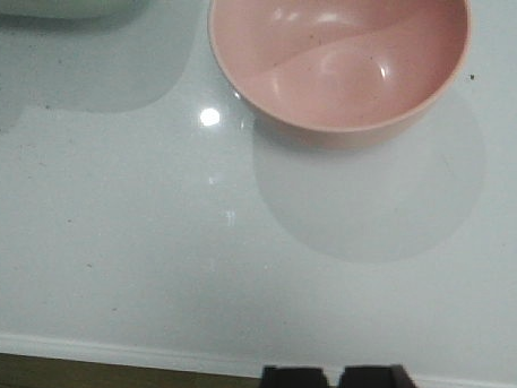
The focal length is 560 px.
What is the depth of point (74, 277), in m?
0.305
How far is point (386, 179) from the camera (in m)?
0.325
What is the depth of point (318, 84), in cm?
33.0
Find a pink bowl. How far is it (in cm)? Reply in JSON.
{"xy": [343, 72], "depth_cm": 33.0}
